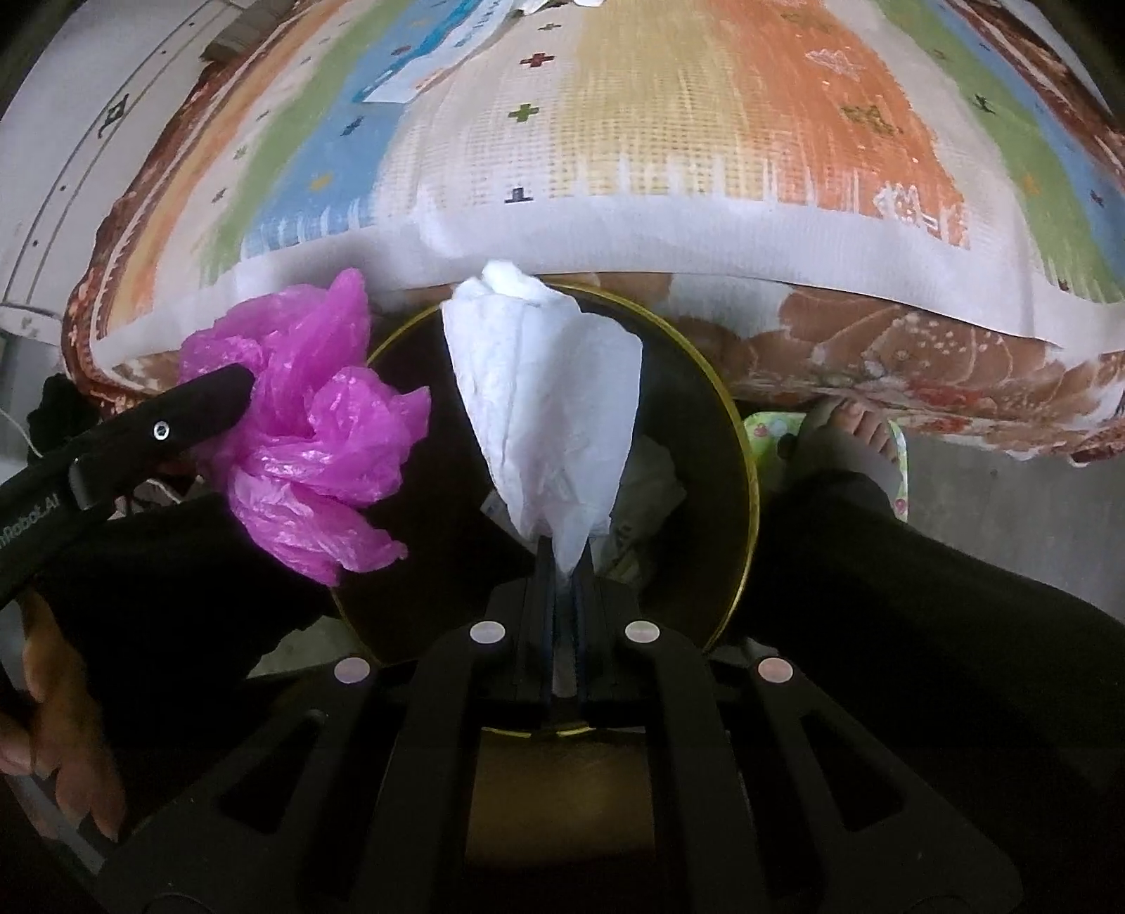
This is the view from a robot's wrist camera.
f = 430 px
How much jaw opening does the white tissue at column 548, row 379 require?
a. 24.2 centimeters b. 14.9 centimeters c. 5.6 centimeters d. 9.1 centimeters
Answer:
c
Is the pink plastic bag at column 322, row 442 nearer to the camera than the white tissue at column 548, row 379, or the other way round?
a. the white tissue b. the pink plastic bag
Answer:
b
